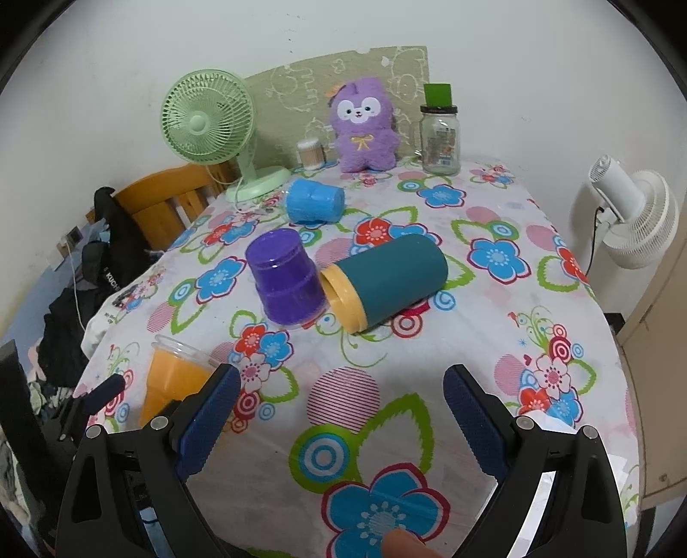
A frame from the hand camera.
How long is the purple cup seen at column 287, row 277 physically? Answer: About 9.3 cm.
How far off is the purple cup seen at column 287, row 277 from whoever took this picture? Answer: About 22.6 cm.
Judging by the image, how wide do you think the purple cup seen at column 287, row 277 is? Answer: About 5.9 cm.
